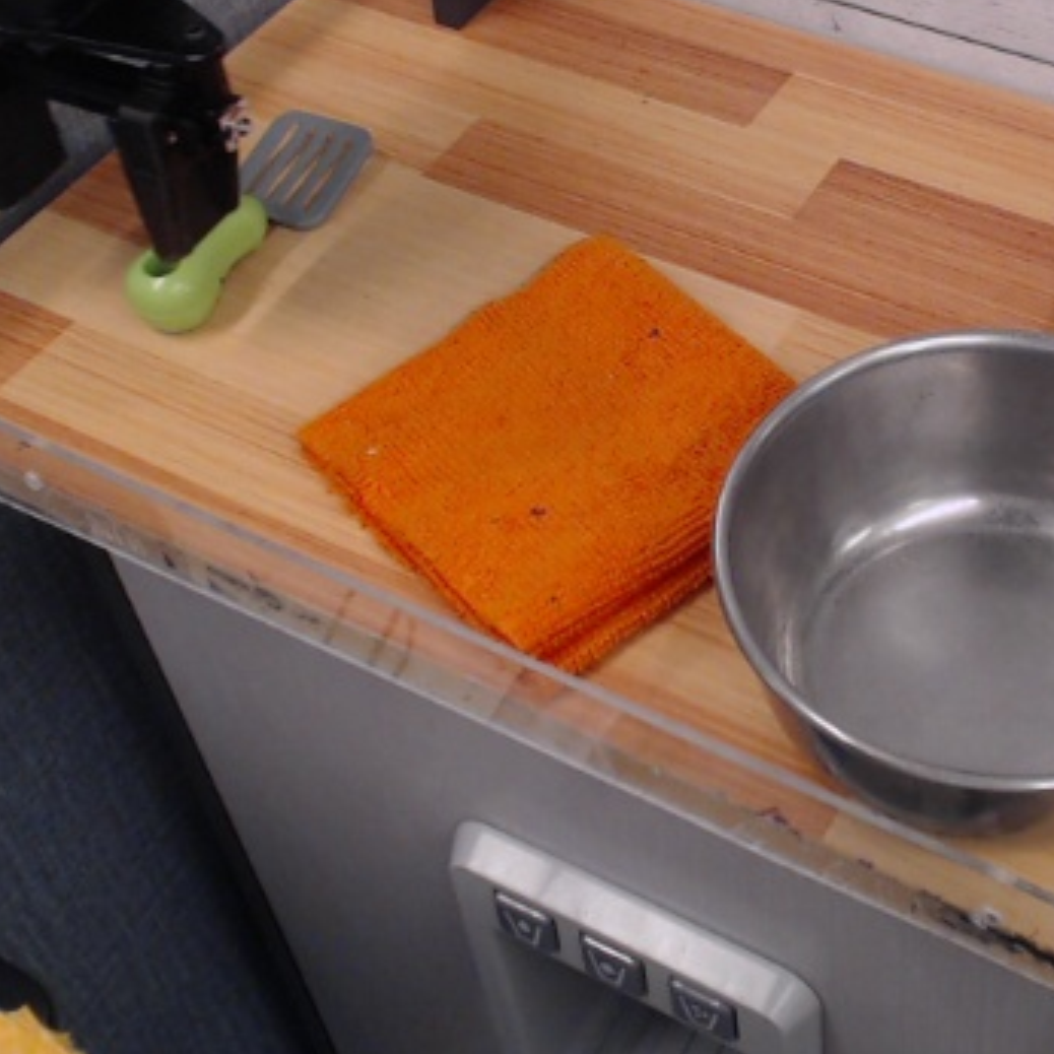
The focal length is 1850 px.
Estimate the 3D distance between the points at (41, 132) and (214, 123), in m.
0.084
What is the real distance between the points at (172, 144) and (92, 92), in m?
0.028
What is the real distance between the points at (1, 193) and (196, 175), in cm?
6.0
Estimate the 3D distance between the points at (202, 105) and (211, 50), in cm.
1.7
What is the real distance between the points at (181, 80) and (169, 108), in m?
0.007
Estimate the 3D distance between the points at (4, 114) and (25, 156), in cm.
1.5
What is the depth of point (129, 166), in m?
0.443
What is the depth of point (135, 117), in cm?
43.0
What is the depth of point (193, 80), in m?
0.430
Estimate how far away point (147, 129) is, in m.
0.430
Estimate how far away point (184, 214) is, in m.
0.452
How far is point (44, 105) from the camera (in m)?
0.487
